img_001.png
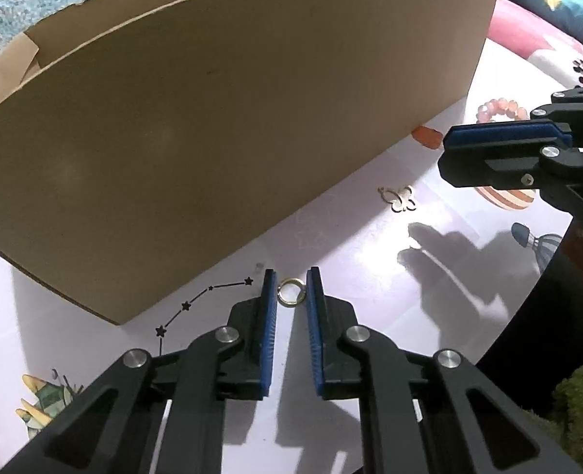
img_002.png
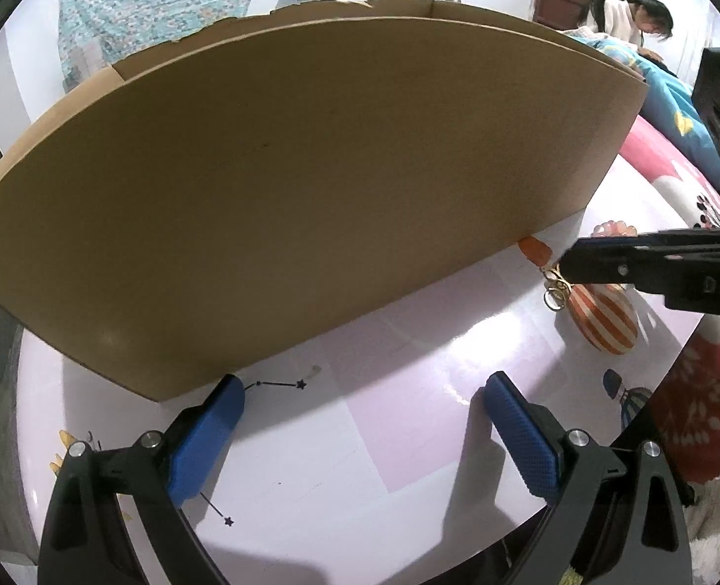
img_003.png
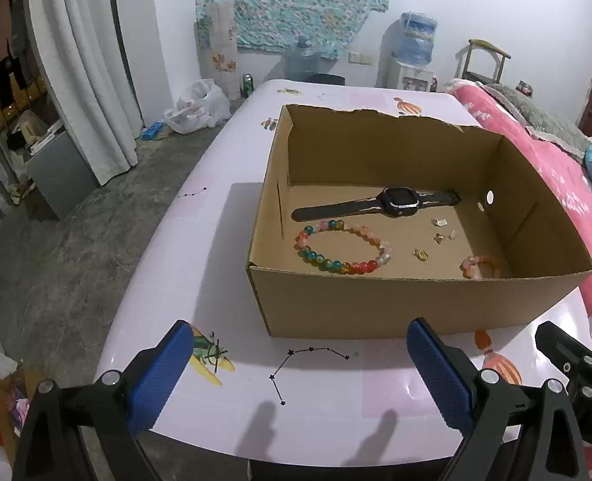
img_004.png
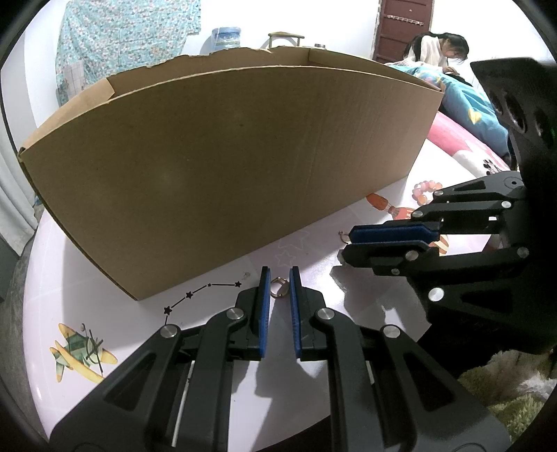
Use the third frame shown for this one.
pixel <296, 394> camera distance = 7.7 in
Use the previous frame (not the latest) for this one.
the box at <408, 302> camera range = 6.1 in
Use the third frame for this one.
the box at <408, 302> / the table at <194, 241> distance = 9.4 in
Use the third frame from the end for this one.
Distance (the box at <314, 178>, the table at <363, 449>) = 3.7 in
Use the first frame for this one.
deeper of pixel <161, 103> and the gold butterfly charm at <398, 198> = The gold butterfly charm at <398, 198>
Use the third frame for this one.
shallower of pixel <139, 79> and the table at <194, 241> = The table at <194, 241>
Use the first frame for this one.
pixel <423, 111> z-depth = 6.5 in
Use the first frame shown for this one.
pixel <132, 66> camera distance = 2.0 in
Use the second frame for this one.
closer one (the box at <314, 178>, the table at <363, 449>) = The box
